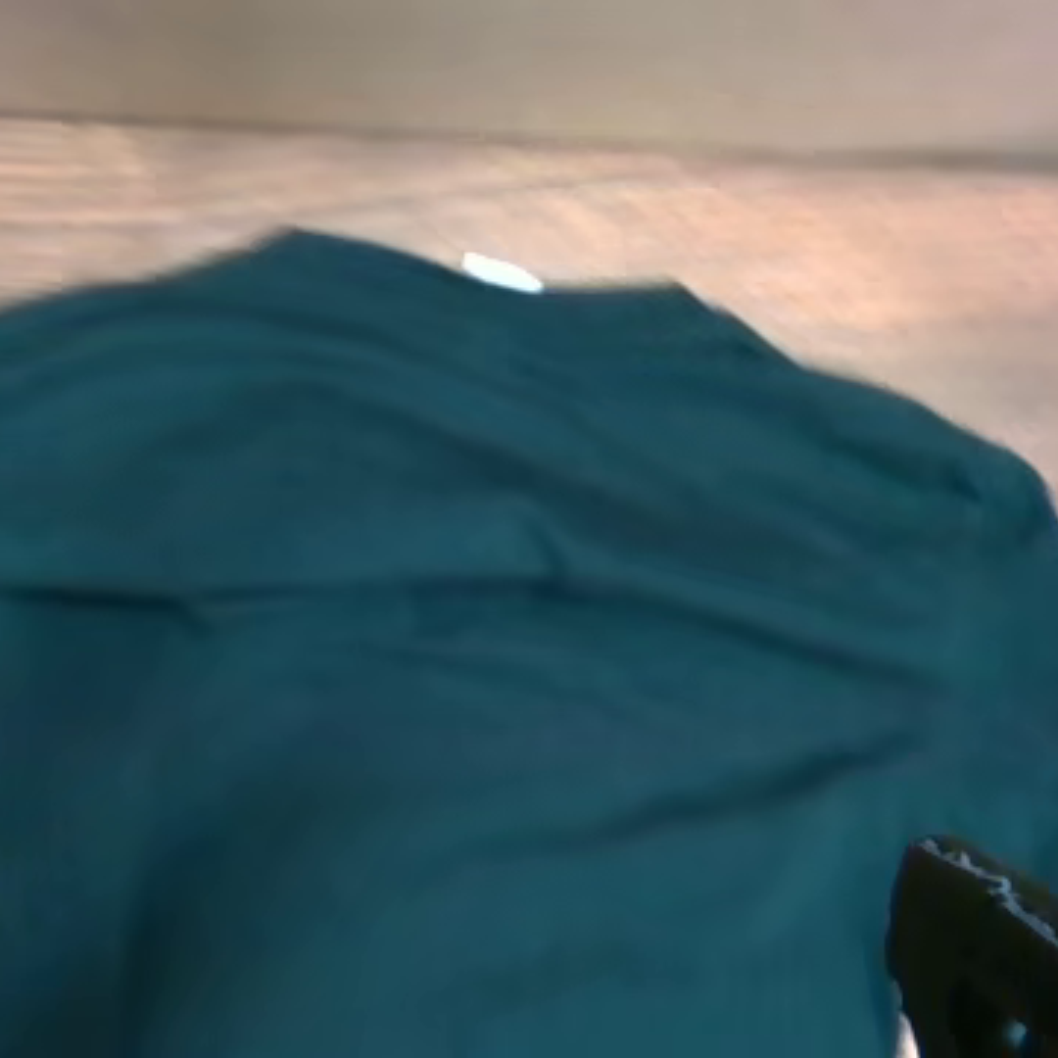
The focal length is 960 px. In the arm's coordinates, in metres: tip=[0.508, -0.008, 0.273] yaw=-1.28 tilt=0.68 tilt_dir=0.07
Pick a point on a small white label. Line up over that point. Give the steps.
Small white label: pixel (501, 274)
Where the gripper would land: (310, 767)
Gap right in the image ≈ 0.075 m
Gap up in the image ≈ 0.207 m
Image right, in the arm's axes = (cos(yaw), sin(yaw)) = (cos(-1.28), sin(-1.28)) = (0.287, -0.958)
Image up, in the arm's axes = (-sin(yaw), cos(yaw)) = (0.958, 0.287)
Move = gap right × image right + gap up × image up = 0.075 × (0.287, -0.958) + 0.207 × (0.958, 0.287) = (0.220, -0.012) m
Goal = tip + move = (0.508, -0.008) + (0.220, -0.012) = (0.728, -0.020) m
Distance to move = √(0.220² + (-0.012)²) = 0.220 m
Lined up to begin with (within 0.02 m)? 0.220 ≥ 0.02, so no
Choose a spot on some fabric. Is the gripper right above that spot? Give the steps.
Fabric: pixel (454, 633)
Where the gripper would land: (310, 767)
Gap right in the image ≈ 0.055 m
Gap up in the image ≈ 0.052 m
Image right, in the arm's axes = (cos(yaw), sin(yaw)) = (cos(-1.28), sin(-1.28)) = (0.287, -0.958)
Image up, in the arm's axes = (-sin(yaw), cos(yaw)) = (0.958, 0.287)
Move = gap right × image right + gap up × image up = 0.055 × (0.287, -0.958) + 0.052 × (0.958, 0.287) = (0.066, -0.038) m
Goal = tip + move = (0.508, -0.008) + (0.066, -0.038) = (0.574, -0.046) m
Distance to move = √(0.066² + (-0.038)²) = 0.076 m
Lined up (within 0.02 m)? 0.076 ≥ 0.02, so no
